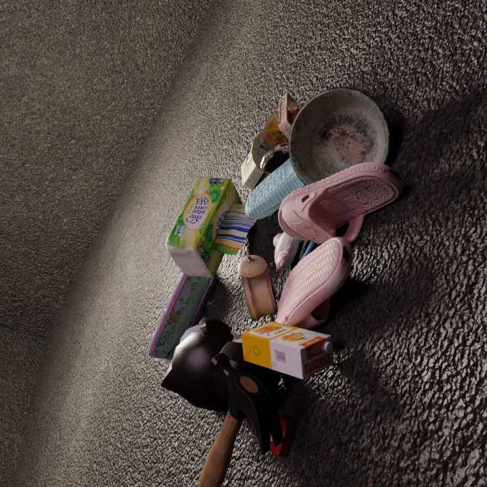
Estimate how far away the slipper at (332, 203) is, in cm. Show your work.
Opposite edges: (284, 232), (402, 182)
True size across the line of sight ≈ 18.0 cm
Size in pixels = √((402 - 284)² + (232 - 182)²) = 128 px
Focal length ≈ 620 px
Depth = focal length × true size / size in pixels = 620 × 18.0 / 128 = 87.2 cm
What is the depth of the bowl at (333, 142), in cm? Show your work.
Opposite edges: (289, 136), (389, 136)
True size across the line of sight ≈ 14.6 cm
Size in pixels = 389 - 289 = 100 px
Depth = focal length × true size / size in pixels = 620 × 14.6 / 100 = 90.5 cm
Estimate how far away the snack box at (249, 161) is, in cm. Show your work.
Opposite edges: (271, 115), (247, 188)
True size across the line of sight ≈ 16.6 cm
Size in pixels = √((271 - 247)² + (188 - 115)²) = 77 px
Depth = focal length × true size / size in pixels = 620 × 16.6 / 77 = 133.7 cm
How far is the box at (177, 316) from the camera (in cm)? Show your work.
Opposite edges: (198, 276), (161, 359)
True size across the line of sight ≈ 19.7 cm
Size in pixels = √((198 - 161)² + (359 - 276)²) = 91 px
Depth = focal length × true size / size in pixels = 620 × 19.7 / 91 = 134.2 cm
